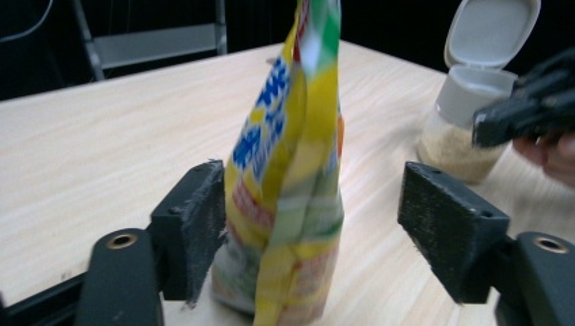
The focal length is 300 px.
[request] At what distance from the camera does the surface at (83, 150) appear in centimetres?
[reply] 31.3 cm
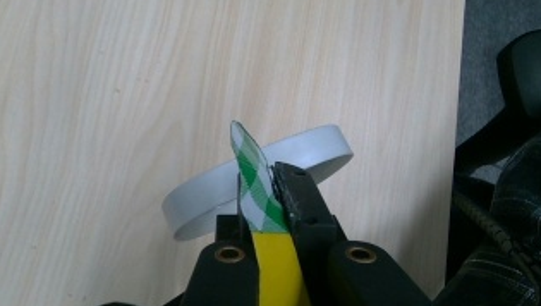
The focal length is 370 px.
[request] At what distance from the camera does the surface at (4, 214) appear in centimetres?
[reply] 25.7 cm
